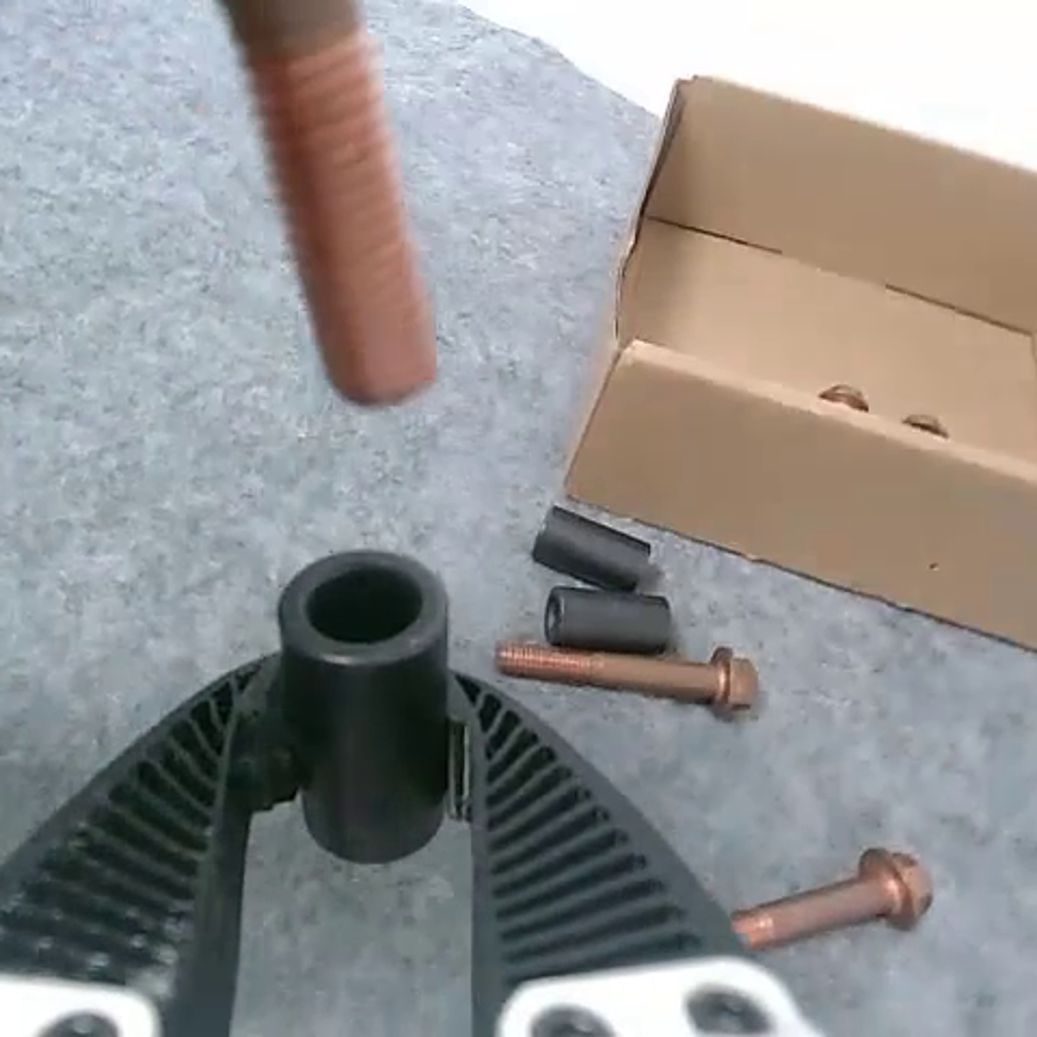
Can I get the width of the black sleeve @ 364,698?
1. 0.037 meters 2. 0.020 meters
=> 2
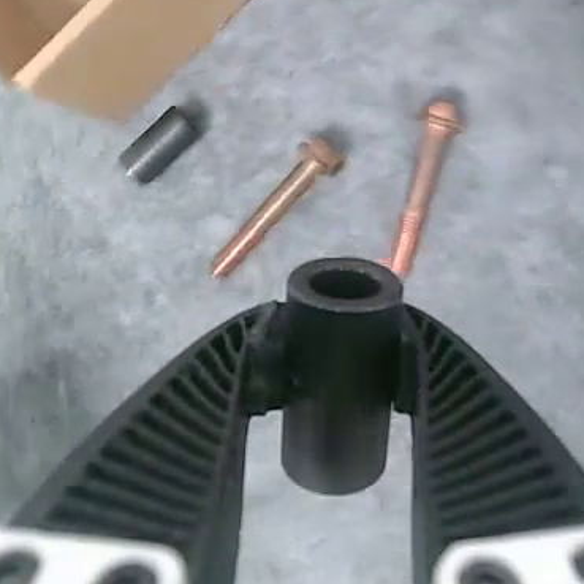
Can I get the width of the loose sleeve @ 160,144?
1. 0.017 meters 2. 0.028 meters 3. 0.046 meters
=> 1
